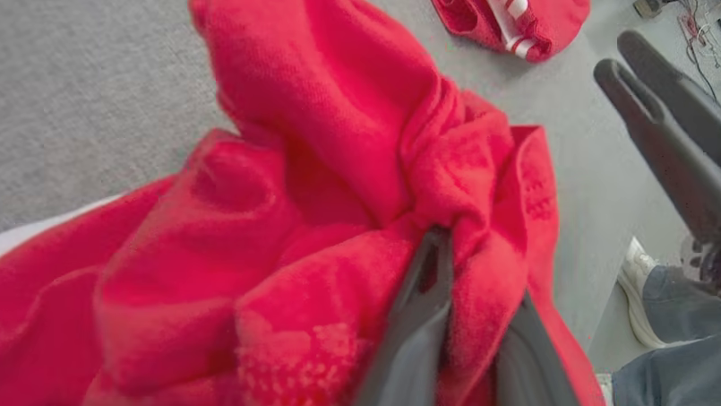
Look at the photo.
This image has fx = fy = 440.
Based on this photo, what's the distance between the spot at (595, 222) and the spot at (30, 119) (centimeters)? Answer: 33.4 cm
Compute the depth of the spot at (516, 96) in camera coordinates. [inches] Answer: 12.7 in
